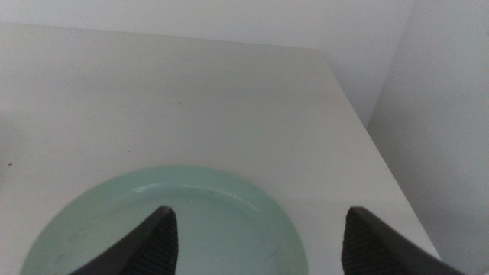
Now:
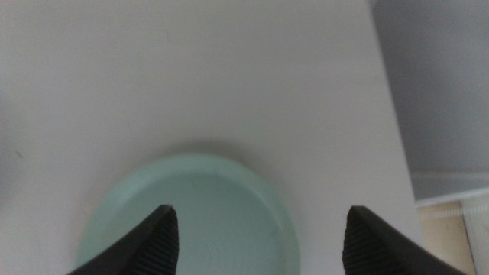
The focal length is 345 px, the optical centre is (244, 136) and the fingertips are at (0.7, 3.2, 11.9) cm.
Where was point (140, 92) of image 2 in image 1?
[146, 132]
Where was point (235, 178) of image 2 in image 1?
[232, 193]
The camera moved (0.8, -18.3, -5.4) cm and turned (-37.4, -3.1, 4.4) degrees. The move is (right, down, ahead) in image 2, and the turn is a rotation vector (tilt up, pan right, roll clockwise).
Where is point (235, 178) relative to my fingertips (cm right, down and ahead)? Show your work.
Match in image 1: (232, 193)
Lens distortion: small
Corrected for the turn = (232, 193) rotated by (37.4, 3.1, -4.4) degrees = (246, -47)
Shift in y = -47 − 178 = -225 px
Pixels from centre = -47 − 136 = -183 px
Depth = (focal length × move down − pixels from centre × move ahead) ÷ shift = (345 × (-18.3) − (-183) × (-5.4)) ÷ (-225) = (-6313.5 − 988.2) ÷ (-225) = -7301.7 ÷ (-225) = 32.5 cm
Right of the camera = (x − centre x) × depth ÷ focal length = (235 − 244) × 32.5 ÷ 345 = -0.8 cm
Down from the camera = (y − centre y) × depth ÷ focal length = (178 − 136) × 32.5 ÷ 345 = 4.0 cm
From the fingertips = (right, down, depth) − fingertips = (-0.8, 4.0, 32.5) − (0.7, 3.2, 11.9) = (-1.5, 0.8, 20.6) cm
Between the fingers? no
